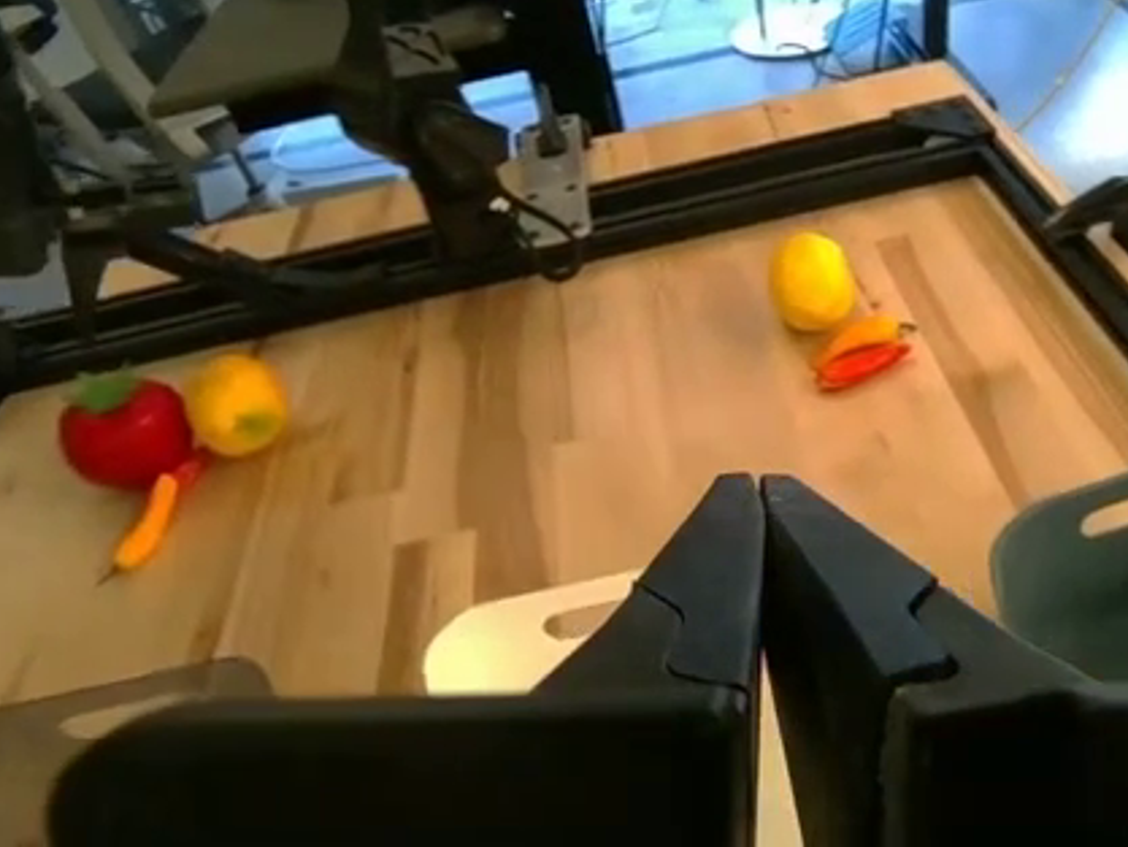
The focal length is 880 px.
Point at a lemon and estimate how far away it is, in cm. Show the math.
Position in the image: (812, 288)
Endpoints: (811, 234), (811, 331)
Apparent size = 331 − 234 = 97 px
Physical size ≈ 5.9 cm
Distance from the camera = focal length × physical size / apparent size = 880 × 5.9 / 97 = 53.5 cm
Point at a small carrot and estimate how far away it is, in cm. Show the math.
Position in the image: (144, 537)
Endpoints: (123, 572), (195, 452)
Apparent size = √((195 − 123)² + (572 − 452)²) = 140 px
Physical size ≈ 8.0 cm
Distance from the camera = focal length × physical size / apparent size = 880 × 8.0 / 140 = 50.3 cm
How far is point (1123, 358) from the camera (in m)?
0.475
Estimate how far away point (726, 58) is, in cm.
290.1
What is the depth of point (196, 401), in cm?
50.5
